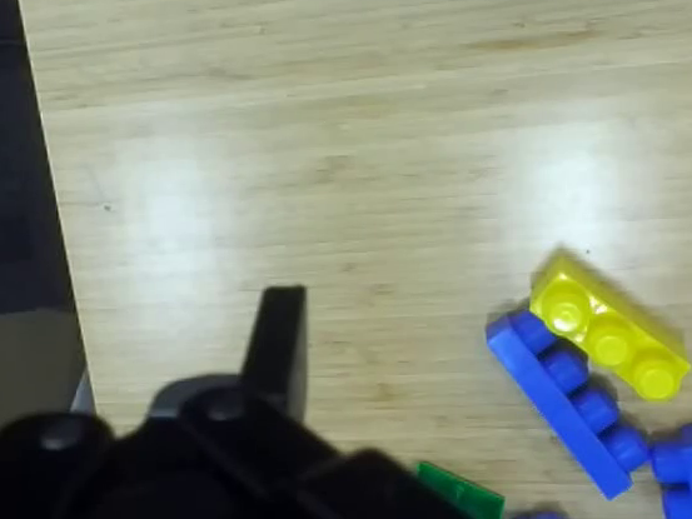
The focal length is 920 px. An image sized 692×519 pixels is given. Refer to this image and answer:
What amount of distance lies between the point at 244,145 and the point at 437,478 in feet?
0.844

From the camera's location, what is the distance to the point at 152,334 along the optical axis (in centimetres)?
66.4

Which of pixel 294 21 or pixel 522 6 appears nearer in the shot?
pixel 522 6

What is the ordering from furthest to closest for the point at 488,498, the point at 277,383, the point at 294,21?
the point at 488,498, the point at 294,21, the point at 277,383

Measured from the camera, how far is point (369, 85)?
0.573 m

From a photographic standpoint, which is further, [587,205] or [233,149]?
[233,149]

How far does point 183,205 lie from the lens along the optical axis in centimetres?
62.8

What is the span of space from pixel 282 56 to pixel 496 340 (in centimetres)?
22.4

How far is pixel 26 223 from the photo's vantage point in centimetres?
181.1

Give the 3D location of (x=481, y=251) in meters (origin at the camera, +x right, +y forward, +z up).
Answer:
(0.087, 0.583, 0.005)

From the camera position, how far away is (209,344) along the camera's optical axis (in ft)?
2.144

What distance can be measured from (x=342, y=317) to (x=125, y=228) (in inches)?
6.42

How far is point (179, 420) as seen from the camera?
116mm

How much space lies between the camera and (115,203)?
64.1 cm

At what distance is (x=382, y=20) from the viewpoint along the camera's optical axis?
0.560 metres

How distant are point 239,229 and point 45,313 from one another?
2.785ft

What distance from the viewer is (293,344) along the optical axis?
0.136 metres

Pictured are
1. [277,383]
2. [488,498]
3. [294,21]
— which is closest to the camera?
[277,383]

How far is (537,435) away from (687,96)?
238mm

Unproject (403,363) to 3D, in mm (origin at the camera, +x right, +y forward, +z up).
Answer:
(39, 617, -69)

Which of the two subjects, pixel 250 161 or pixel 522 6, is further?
pixel 250 161

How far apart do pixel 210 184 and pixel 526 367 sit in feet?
0.789

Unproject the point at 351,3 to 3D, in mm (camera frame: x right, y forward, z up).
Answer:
(3, 562, 159)
